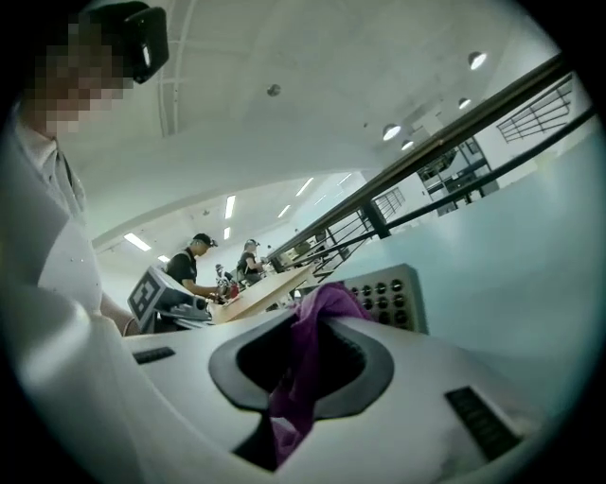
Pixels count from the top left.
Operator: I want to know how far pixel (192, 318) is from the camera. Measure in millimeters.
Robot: About 143 mm
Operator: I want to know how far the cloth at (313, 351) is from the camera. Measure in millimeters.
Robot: About 84 mm
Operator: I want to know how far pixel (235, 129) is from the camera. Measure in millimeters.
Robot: About 2040 mm
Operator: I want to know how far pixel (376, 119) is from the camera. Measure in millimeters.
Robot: About 3071 mm
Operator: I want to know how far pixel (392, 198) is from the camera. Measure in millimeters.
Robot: About 4965 mm
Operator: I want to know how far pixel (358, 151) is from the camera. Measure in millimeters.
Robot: About 4001 mm
